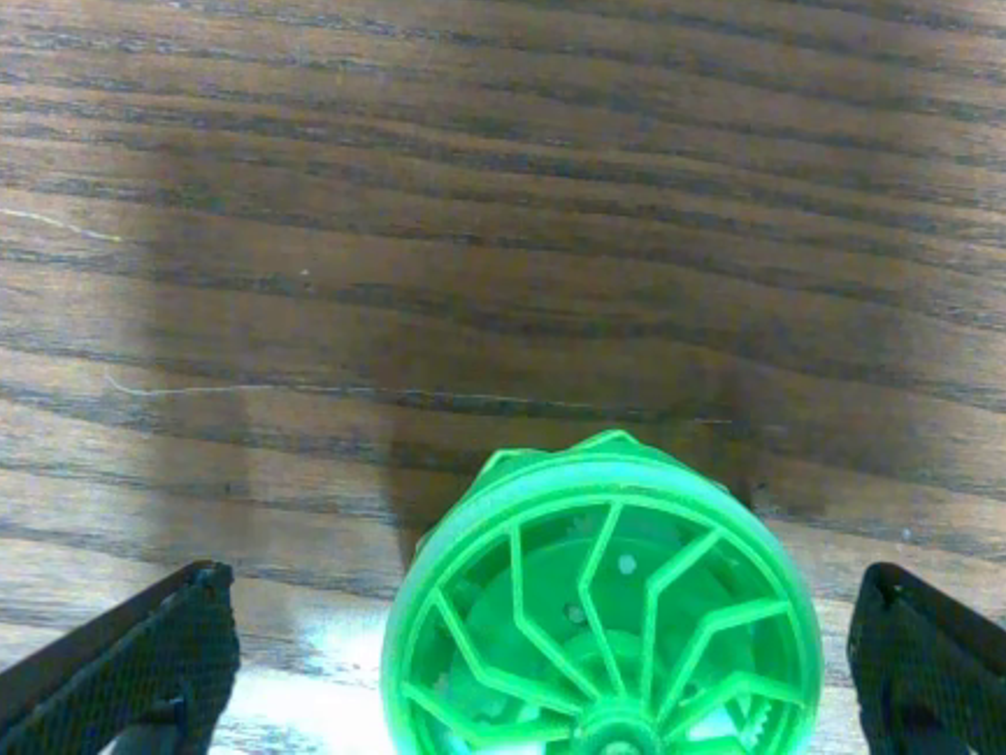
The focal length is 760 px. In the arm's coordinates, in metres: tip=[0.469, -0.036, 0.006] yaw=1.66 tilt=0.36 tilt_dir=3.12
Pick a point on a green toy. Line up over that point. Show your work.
Green toy: at (602, 623)
Where the gripper would land: (526, 605)
Gap right in the image: about 0.007 m
Gap up in the image: about 0.004 m
Image right, in the arm's axes = (cos(yaw), sin(yaw)) = (cos(1.66), sin(1.66)) = (-0.089, 0.996)
Image up, in the arm's axes = (-sin(yaw), cos(yaw)) = (-0.996, -0.089)
Move = gap right * image right + gap up * image up = 0.007 * (-0.089, 0.996) + 0.004 * (-0.996, -0.089) = (-0.005, 0.007) m
Goal = tip + move = (0.469, -0.036) + (-0.005, 0.007) = (0.464, -0.029) m
Length of the move = sqrt((-0.005)^2 + 0.007^2) = 0.009 m
Lined up already (within 0.02 m)? 0.009 < 0.02, so yes
